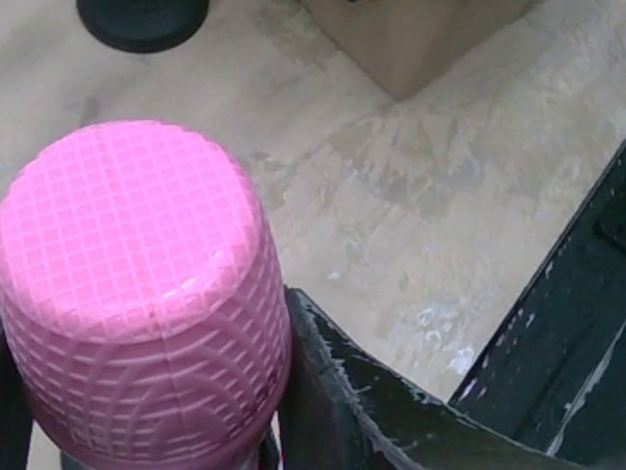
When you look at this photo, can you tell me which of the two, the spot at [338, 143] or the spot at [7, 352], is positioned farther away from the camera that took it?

spot at [338, 143]

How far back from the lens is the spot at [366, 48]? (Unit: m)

0.570

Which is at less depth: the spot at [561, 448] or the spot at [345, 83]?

spot at [561, 448]

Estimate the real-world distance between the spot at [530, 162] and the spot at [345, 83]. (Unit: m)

0.155

